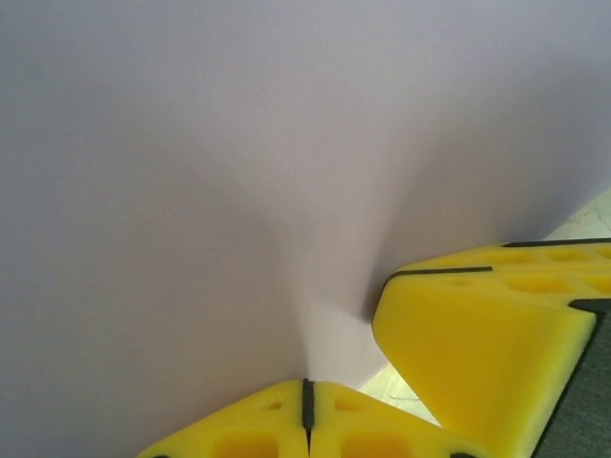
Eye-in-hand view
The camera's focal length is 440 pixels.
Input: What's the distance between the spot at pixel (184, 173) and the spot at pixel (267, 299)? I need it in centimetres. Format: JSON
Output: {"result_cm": 2.9}
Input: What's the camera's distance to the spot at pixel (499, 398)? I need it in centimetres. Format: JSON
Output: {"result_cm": 7.3}
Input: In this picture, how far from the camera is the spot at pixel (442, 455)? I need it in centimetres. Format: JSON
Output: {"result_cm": 6.1}
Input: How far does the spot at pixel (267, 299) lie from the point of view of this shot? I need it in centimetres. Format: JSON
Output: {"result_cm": 8.0}
